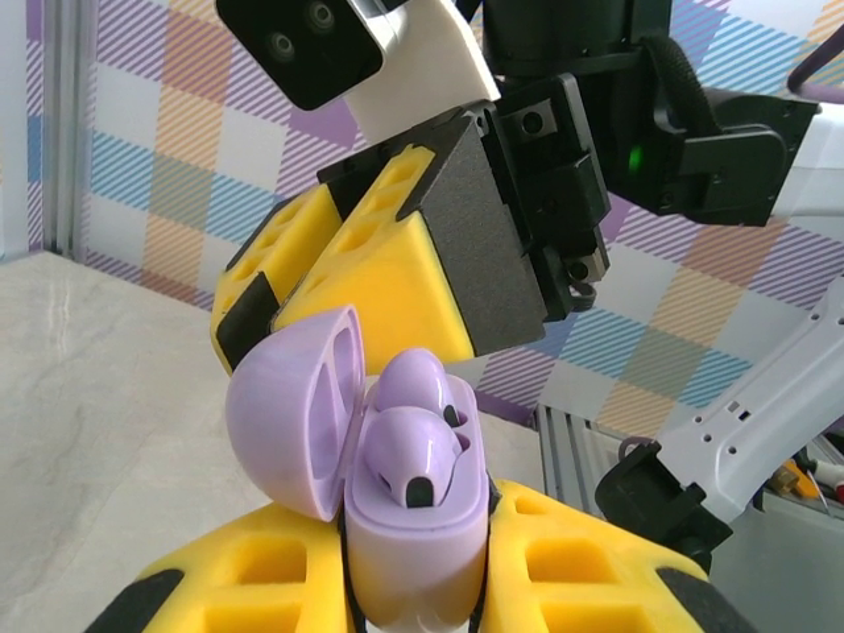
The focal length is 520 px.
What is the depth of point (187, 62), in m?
0.65
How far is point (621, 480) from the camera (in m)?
0.41
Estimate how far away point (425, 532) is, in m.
0.06
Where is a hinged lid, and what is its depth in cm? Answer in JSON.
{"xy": [294, 401], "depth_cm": 6.4}
